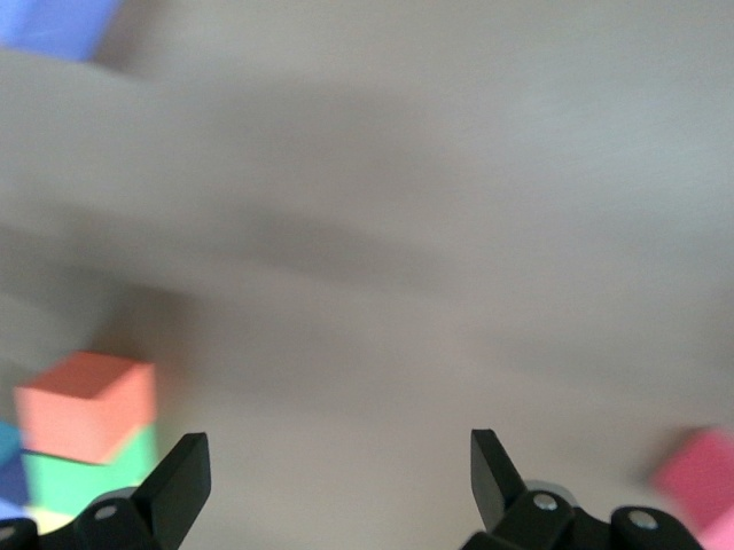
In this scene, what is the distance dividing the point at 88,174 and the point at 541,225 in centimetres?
32.9

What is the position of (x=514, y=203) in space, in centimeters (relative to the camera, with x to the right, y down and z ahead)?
(9.6, -4.9, 29.3)

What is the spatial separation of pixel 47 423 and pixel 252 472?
16.9 centimetres

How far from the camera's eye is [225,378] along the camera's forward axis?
37.2 cm

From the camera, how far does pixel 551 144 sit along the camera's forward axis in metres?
0.278

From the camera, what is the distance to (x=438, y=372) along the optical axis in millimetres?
343

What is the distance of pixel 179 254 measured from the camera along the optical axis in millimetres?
339

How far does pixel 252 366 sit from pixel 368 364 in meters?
0.097

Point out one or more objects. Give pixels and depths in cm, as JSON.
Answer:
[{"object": "orange block", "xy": [86, 405], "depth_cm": 32.1}]

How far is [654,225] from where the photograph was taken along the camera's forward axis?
11.23 inches

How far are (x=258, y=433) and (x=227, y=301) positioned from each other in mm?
126

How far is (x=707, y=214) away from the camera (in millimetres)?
279

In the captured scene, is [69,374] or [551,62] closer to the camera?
[551,62]

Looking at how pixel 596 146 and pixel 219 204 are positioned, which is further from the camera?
pixel 219 204

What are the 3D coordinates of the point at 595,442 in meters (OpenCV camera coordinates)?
(0.177, 0.130, 0.345)

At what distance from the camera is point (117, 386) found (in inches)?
13.55

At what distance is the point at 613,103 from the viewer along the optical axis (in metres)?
0.266

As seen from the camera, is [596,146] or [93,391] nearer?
[596,146]
